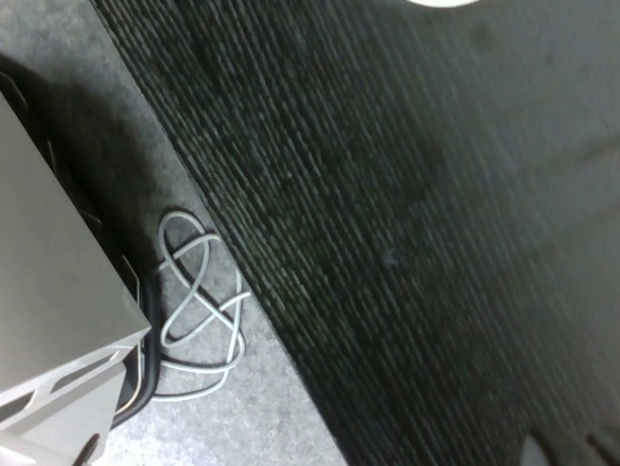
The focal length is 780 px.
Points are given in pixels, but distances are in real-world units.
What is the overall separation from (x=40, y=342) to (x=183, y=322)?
2.014 feet

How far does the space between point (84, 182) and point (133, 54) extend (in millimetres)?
983

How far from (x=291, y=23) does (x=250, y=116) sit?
0.159 ft

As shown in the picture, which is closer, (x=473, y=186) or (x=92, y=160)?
(x=473, y=186)

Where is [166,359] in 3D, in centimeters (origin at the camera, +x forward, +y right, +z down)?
(139.0, -25.9, 22.9)

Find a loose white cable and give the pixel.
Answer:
(200,305)

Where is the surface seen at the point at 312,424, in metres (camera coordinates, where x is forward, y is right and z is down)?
(1.423, 0.005, 0.352)

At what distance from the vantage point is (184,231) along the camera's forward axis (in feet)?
4.370

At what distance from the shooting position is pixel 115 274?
1071 mm

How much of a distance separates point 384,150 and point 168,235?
98.4 cm

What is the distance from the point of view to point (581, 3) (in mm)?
397

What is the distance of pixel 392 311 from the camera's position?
1.277ft

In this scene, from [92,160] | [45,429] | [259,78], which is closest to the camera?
[259,78]

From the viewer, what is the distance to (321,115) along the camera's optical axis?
0.383m

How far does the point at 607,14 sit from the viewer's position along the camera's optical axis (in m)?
0.399

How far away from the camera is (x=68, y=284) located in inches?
35.81

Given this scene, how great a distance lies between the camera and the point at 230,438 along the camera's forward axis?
1424mm

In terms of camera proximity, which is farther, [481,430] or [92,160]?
[92,160]
